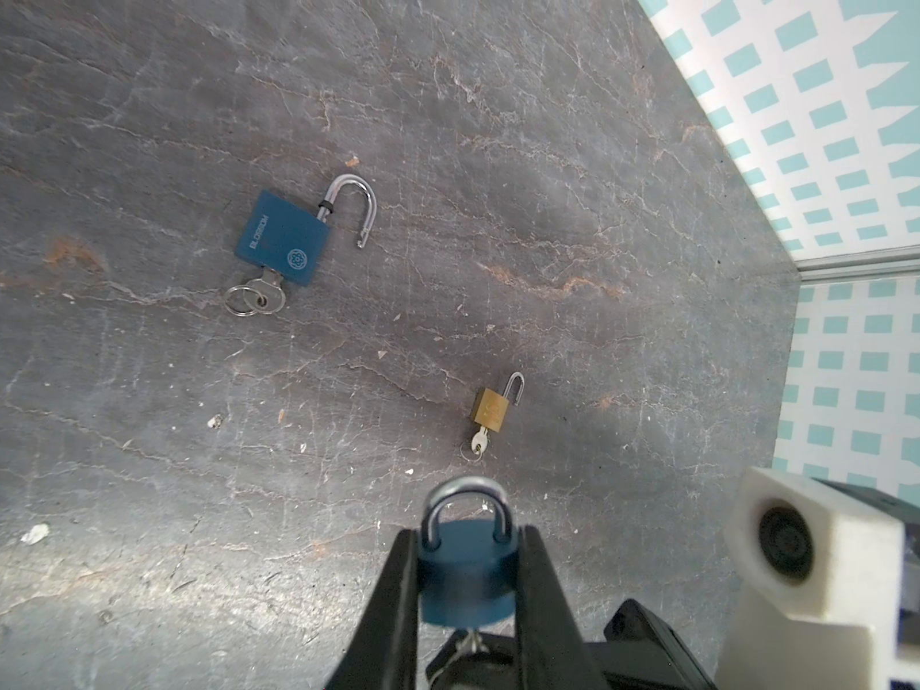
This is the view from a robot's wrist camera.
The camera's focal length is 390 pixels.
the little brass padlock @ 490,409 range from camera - 28.2 cm
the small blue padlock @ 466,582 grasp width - 2.1 cm
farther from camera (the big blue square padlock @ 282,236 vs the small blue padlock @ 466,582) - the big blue square padlock
